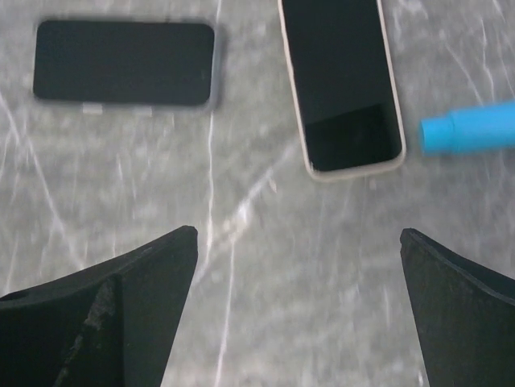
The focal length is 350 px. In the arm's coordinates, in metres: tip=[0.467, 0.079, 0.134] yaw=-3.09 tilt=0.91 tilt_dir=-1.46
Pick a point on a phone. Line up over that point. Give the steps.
Phone: pixel (348, 112)
Going straight down, the gripper lands at: (316, 222)
Offset right in the image: about 0.024 m
Offset up in the image: about 0.082 m
Image right, in the arm's axes = (cos(yaw), sin(yaw)) = (cos(-3.09), sin(-3.09)) = (-0.999, -0.052)
Image up, in the arm's axes = (-sin(yaw), cos(yaw)) = (0.052, -0.999)
Move = offset right * image right + offset up * image up = 0.024 * (-0.999, -0.052) + 0.082 * (0.052, -0.999) = (-0.020, -0.083) m
Goal = tip + move = (0.467, 0.079) + (-0.020, -0.083) = (0.447, -0.004) m
Distance to move = sqrt((-0.020)^2 + (-0.083)^2) = 0.085 m
Lined up before moving (within 0.02 m)? 0.085 >= 0.02, so no
